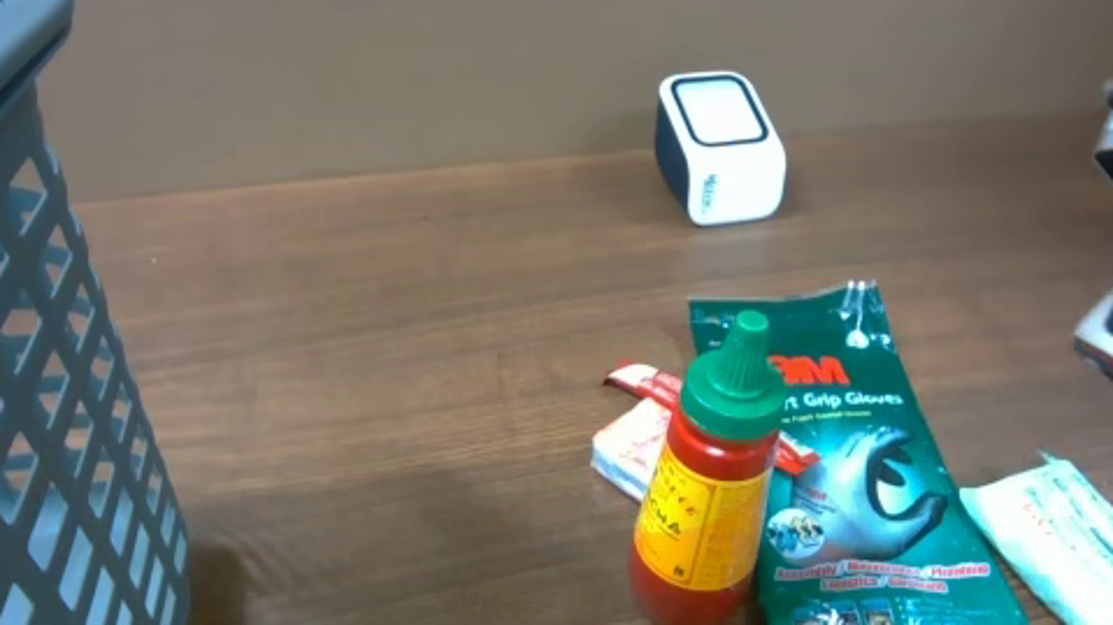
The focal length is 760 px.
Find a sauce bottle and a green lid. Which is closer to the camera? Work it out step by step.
Sauce bottle: pixel (698, 530), depth ≈ 32.6 cm
Green lid: pixel (735, 382), depth ≈ 28.6 cm
Compare the depths: 28.6 < 32.6
Closer to the camera: green lid
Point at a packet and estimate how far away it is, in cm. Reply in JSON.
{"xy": [1107, 582], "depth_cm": 37.6}
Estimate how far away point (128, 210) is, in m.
0.662
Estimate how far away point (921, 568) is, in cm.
39.7
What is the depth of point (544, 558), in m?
0.415
